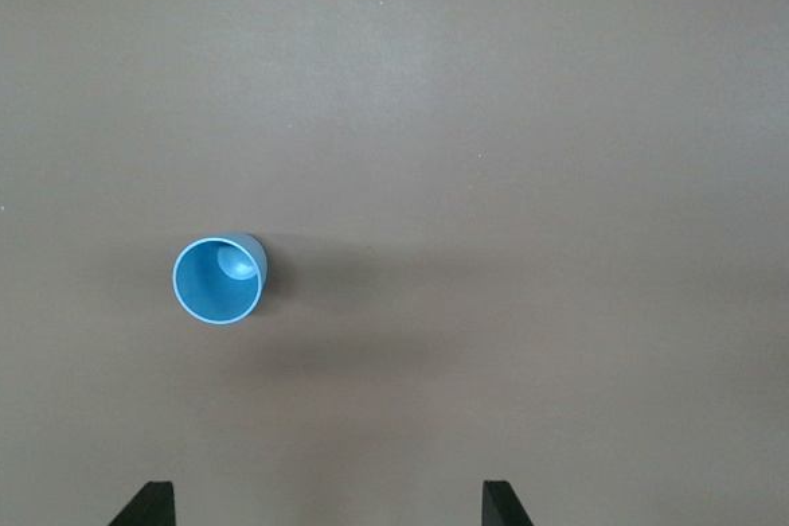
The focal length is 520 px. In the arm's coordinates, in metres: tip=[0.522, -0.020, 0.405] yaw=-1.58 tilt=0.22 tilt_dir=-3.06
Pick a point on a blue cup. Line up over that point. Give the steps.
Blue cup: at (219, 272)
Spot straight below the gripper: (344, 238)
Gap right in the picture ≈ -0.131 m
Gap up in the picture ≈ -0.029 m
Picture right, in the arm's axes = (cos(yaw), sin(yaw)) = (cos(-1.58), sin(-1.58)) = (-0.009, -1.000)
Picture up, in the arm's axes = (-sin(yaw), cos(yaw)) = (1.000, -0.009)
Move = gap right × picture right + gap up × picture up = -0.131 × (-0.009, -1.000) + (-0.029) × (1.000, -0.009) = (-0.028, 0.131) m
Goal = tip + move = (0.522, -0.020) + (-0.028, 0.131) = (0.494, 0.111) m
Length of the move = √((-0.028)² + 0.131²) = 0.134 m
Lined up before the move (within 0.02 m)? 0.134 ≥ 0.02, so no
